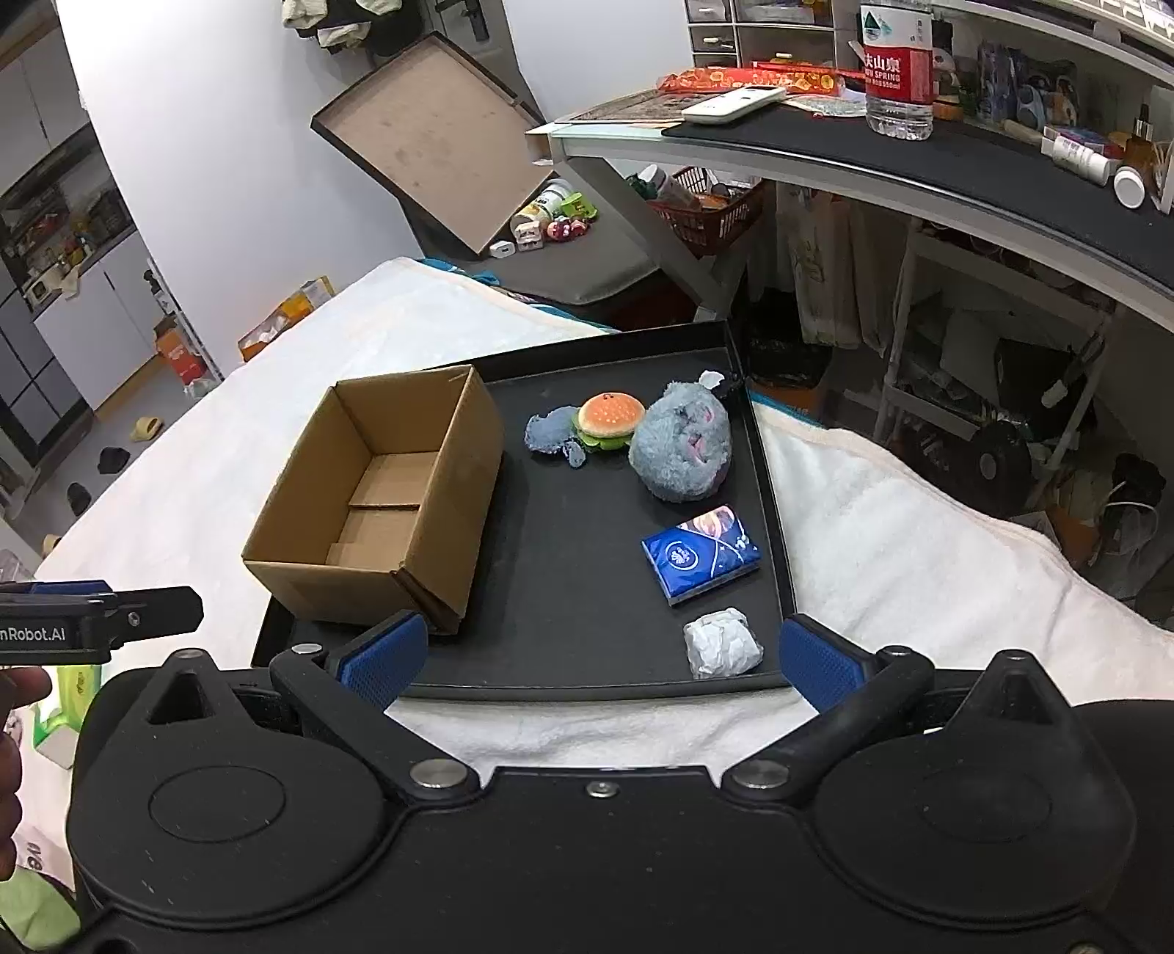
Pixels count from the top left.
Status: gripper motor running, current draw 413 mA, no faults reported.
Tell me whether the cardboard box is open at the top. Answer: Yes, it is open.
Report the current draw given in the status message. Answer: 413 mA.
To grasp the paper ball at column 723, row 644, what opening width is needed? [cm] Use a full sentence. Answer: To grasp the paper ball at column 723, row 644, the gripper must open about 4.3 cm.
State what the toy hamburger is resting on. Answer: The toy hamburger is on the black tray.
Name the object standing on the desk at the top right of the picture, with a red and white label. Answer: A plastic water bottle.
